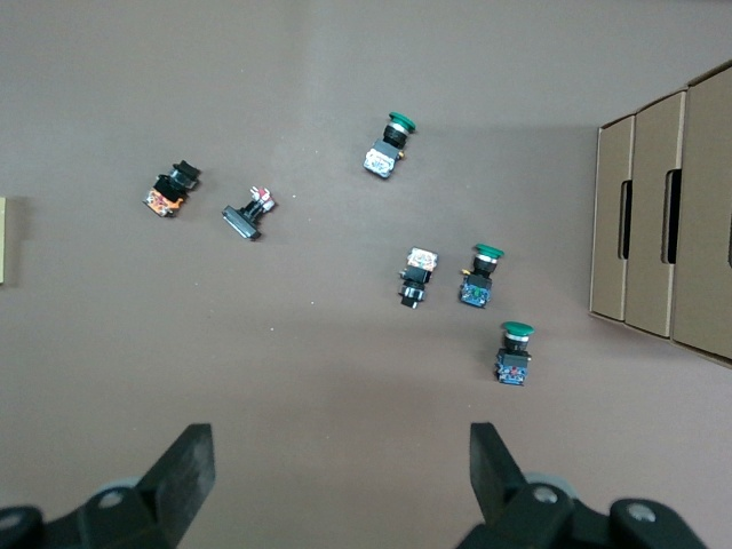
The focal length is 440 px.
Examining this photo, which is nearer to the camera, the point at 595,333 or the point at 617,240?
the point at 617,240

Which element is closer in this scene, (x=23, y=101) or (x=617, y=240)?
(x=617, y=240)

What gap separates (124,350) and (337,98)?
456 mm

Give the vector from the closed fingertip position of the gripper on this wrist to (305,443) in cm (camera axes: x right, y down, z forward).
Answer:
(-7.7, 17.4, 45.4)

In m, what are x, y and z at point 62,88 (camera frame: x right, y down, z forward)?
(-0.415, -0.254, 0.593)

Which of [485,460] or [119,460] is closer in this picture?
[485,460]

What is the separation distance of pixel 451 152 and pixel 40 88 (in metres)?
0.560

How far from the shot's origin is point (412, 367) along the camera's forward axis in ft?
1.975

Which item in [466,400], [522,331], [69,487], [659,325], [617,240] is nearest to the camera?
[659,325]

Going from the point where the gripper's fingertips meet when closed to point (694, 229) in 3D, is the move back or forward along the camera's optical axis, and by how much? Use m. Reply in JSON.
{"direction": "forward", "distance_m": 0.224}

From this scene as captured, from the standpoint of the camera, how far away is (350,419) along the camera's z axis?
24.08 inches

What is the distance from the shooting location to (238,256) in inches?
23.64

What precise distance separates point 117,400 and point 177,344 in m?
0.124

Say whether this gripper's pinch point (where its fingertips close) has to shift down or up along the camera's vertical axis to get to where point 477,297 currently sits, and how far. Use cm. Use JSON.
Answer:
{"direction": "up", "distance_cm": 3.2}

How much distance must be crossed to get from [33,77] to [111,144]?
5.40 inches

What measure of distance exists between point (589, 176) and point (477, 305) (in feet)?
0.727

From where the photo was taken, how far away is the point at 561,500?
0.333ft

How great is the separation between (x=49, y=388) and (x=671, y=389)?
86.6 cm

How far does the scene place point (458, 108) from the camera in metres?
0.571

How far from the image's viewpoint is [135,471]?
2.078ft

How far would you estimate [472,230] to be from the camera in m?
0.583

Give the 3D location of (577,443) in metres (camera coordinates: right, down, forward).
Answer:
(0.284, 0.228, 0.600)

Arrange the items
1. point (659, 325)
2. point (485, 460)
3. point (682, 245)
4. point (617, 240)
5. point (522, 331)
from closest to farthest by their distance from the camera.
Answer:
point (485, 460) < point (682, 245) < point (659, 325) < point (617, 240) < point (522, 331)

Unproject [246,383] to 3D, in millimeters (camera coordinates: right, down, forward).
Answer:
(-170, 150, 615)

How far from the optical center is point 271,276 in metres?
0.600

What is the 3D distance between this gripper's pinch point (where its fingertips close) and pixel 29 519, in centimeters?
9.3

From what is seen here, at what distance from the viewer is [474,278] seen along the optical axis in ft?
1.861
